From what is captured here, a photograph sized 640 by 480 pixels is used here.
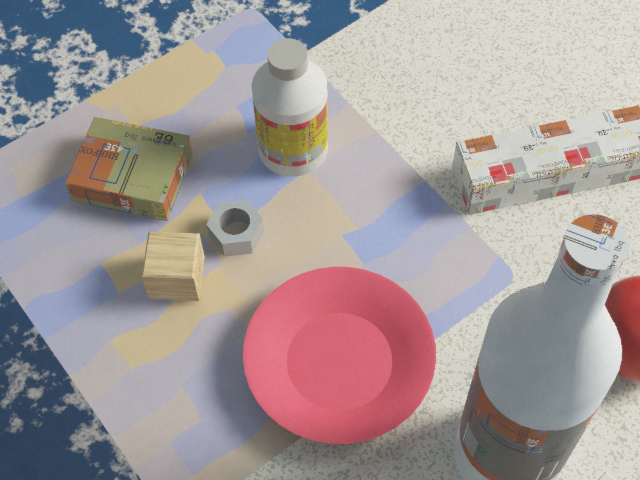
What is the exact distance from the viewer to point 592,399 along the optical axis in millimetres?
575

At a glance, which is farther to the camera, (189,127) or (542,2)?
(542,2)

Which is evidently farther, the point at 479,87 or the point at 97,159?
the point at 479,87

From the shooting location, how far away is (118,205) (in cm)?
85.2

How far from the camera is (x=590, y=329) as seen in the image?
543 mm

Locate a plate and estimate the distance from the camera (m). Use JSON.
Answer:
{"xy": [339, 355], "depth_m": 0.789}

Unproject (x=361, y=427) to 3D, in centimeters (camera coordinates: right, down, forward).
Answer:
(2.9, 13.3, 74.8)

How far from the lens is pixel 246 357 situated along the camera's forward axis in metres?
0.771

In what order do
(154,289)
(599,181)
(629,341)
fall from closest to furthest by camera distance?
(629,341), (154,289), (599,181)

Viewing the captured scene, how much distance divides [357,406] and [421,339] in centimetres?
6.8

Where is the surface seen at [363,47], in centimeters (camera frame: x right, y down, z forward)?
(3.9, -17.2, 94.4)

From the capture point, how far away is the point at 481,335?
800 mm

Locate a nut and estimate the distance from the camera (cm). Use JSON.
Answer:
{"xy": [231, 215], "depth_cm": 84.4}

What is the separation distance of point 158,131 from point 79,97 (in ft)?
3.854

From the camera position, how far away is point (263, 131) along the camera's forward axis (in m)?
0.836

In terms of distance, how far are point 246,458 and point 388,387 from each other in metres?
0.115

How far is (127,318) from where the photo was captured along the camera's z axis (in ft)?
2.661

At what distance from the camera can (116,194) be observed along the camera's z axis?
83.7 cm

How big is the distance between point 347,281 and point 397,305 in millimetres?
43
